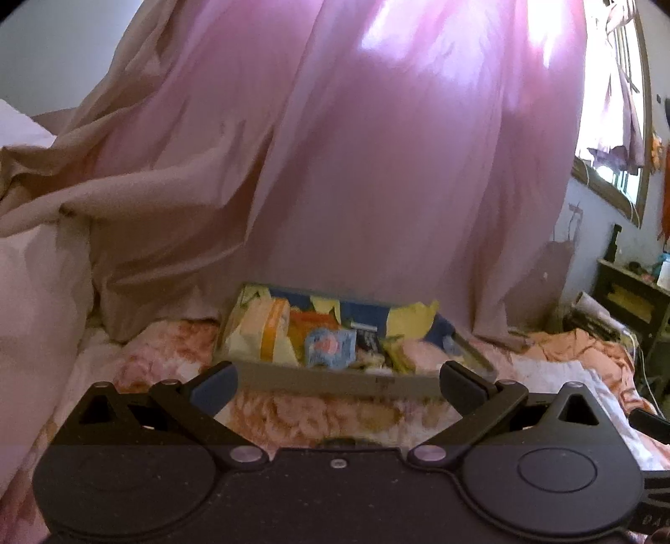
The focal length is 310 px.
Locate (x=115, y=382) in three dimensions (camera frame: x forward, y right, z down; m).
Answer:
(0.290, -0.263, 0.110)

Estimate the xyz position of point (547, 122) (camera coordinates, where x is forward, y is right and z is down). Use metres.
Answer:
(0.569, 0.520, -0.414)

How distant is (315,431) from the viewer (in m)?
0.329

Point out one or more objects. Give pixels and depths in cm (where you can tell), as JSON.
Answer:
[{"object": "dark packet", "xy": [369, 339], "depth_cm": 45.1}, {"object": "dark shelf", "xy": [636, 297]}, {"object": "pink curtain", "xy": [377, 167], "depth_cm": 54.7}, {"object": "shallow grey tray", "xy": [335, 378], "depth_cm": 31.3}, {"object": "orange packet", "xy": [312, 324]}, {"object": "pale yellow bag", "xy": [260, 334], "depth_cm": 31.8}]

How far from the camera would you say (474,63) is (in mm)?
463

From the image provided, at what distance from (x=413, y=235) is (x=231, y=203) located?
35.0cm

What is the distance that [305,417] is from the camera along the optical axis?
329mm

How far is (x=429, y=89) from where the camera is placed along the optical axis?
1.613 feet

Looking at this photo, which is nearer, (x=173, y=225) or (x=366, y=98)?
(x=173, y=225)

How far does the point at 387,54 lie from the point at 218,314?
0.587m

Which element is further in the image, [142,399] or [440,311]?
[440,311]

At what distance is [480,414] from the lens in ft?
0.242

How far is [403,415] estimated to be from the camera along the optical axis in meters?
0.354

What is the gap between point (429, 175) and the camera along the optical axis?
557 millimetres

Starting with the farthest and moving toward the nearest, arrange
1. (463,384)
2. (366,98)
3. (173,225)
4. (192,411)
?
1. (366,98)
2. (173,225)
3. (463,384)
4. (192,411)

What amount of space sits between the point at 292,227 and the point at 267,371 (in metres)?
0.324

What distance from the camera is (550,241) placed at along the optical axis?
0.805 metres

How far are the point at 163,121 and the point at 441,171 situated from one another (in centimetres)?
50.9
